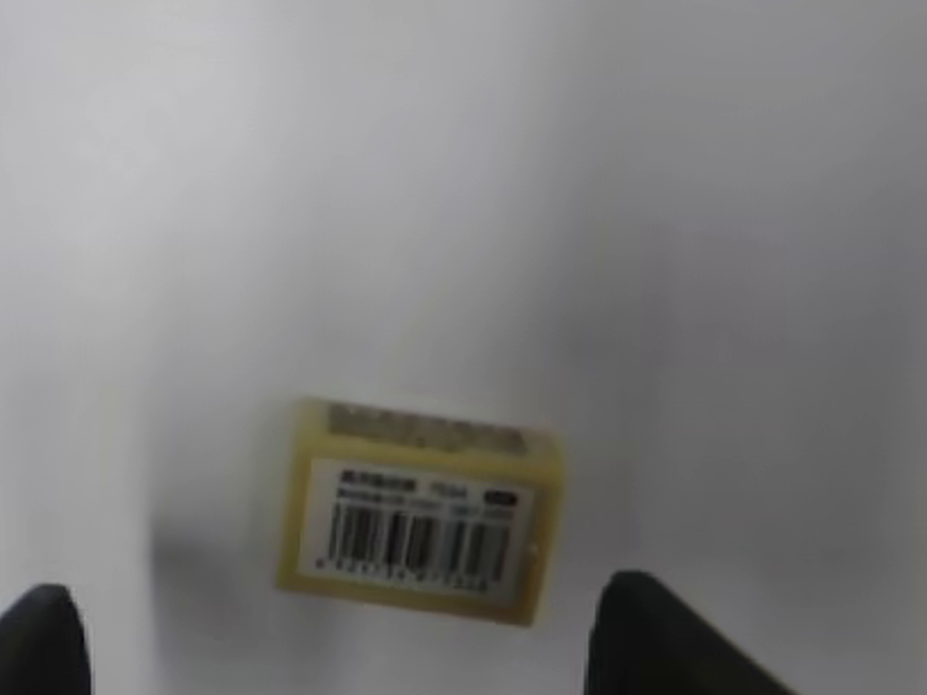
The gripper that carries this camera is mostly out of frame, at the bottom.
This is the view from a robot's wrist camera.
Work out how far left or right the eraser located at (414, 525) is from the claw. right by 0.8 cm
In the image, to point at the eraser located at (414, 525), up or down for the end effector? up
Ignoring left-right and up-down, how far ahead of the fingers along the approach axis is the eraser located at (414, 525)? 1.1 cm
